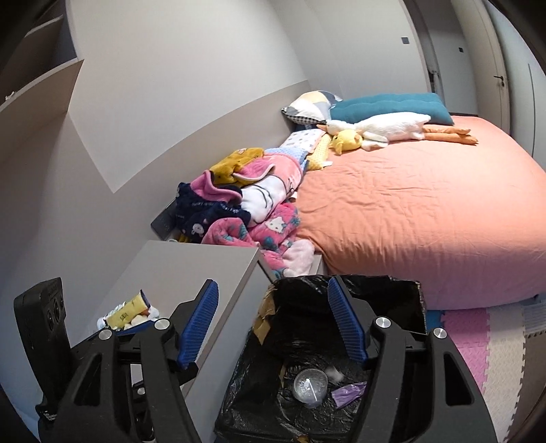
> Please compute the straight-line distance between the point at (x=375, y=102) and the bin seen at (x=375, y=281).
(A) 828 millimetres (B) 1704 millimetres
(B)
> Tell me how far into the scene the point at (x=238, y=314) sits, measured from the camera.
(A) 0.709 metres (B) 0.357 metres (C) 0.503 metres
(B)
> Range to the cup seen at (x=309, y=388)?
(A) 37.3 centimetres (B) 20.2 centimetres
(A)
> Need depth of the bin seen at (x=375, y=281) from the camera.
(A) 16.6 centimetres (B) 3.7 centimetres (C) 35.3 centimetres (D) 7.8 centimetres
(C)
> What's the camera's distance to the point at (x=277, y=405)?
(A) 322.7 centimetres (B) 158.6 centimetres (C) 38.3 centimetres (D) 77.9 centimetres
(C)
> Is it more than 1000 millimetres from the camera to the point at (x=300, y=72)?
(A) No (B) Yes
(B)
